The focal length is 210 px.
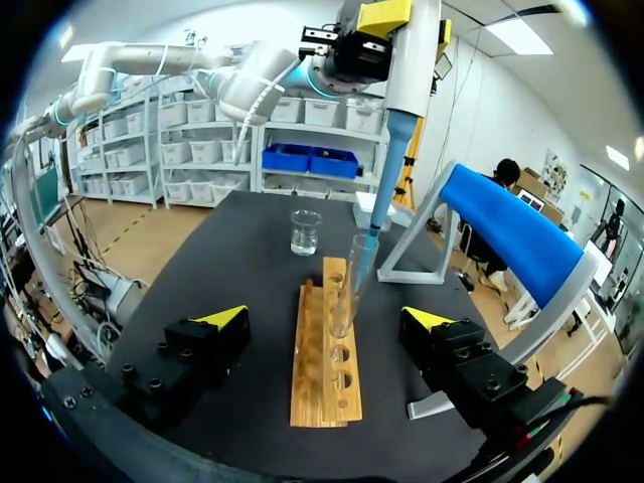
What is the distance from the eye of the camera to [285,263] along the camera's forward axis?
43.9cm

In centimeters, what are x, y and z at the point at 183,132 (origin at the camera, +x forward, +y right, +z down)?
(196.4, -176.5, -126.7)

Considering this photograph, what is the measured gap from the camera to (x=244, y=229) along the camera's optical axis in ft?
1.705

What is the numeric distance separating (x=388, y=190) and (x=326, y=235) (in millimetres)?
420

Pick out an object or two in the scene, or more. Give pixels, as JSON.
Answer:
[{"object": "test tube", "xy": [344, 292]}]

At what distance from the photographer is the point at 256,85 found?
0.827ft

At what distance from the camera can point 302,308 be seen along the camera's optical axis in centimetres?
32.6

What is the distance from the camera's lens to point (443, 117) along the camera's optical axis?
1.949 meters

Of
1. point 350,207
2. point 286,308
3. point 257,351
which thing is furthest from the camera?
point 350,207

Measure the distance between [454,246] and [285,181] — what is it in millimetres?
1997

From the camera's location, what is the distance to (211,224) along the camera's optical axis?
0.518 metres

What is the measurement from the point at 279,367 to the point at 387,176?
0.882 ft

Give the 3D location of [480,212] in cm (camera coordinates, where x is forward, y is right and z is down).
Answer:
(22.3, 20.0, -2.9)

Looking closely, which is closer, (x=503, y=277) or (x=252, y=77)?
(x=252, y=77)

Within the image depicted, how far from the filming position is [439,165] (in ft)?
7.366

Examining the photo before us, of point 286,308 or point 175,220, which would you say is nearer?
point 286,308

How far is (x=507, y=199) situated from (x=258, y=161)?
1.914 metres

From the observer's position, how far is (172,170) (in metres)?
1.965
